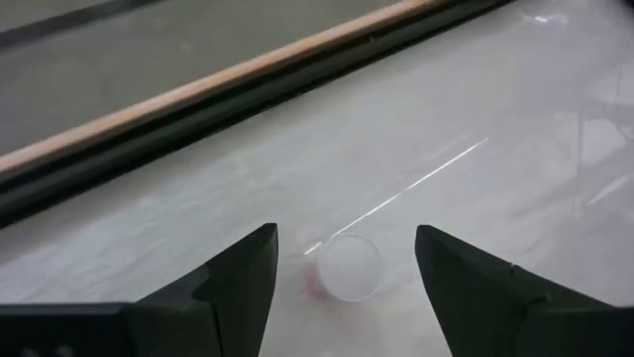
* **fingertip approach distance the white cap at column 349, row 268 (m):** 0.06
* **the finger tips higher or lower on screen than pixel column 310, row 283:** higher
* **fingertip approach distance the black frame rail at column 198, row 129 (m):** 0.10
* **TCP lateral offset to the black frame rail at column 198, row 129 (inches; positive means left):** 3
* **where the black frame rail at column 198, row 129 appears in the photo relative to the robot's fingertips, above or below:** above
